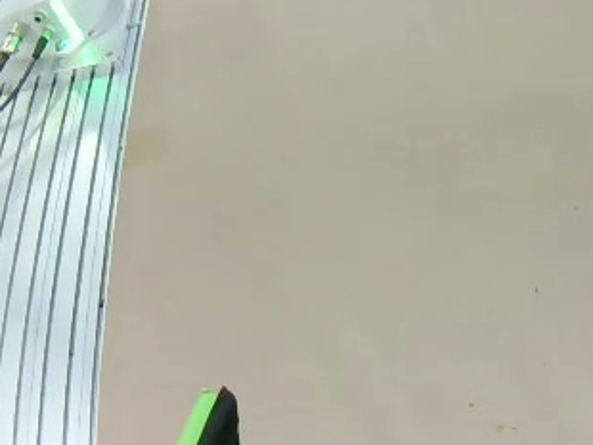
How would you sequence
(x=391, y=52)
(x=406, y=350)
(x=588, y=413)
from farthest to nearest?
(x=391, y=52) > (x=406, y=350) > (x=588, y=413)

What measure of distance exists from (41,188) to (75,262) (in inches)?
5.25

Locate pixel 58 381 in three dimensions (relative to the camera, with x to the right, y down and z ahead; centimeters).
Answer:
(-25.4, 16.7, 68.2)

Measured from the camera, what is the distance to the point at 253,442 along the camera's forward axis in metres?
0.475

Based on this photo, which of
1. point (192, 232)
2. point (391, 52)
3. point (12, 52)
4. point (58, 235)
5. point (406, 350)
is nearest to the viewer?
point (406, 350)

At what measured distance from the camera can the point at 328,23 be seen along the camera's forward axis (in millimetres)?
694

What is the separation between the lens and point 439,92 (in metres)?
0.617

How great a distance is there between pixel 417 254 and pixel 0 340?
48.4cm

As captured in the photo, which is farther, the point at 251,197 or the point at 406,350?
the point at 251,197

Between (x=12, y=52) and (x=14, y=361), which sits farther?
(x=12, y=52)

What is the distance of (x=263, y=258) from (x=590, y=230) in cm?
26.7

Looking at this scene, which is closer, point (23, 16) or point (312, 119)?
point (312, 119)

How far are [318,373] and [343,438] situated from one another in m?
0.053

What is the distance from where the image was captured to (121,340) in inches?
21.26

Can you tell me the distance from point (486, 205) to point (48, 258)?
50.3cm

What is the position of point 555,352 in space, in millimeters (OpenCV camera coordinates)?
(187, 97, 467)

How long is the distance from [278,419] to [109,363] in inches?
5.83

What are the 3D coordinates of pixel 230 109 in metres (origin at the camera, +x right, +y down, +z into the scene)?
(-0.065, -0.108, 0.650)

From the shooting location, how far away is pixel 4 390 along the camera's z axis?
68.9 cm

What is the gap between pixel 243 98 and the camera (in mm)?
656

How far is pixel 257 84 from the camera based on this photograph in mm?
663

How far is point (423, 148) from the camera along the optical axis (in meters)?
0.587

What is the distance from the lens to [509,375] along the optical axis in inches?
18.32
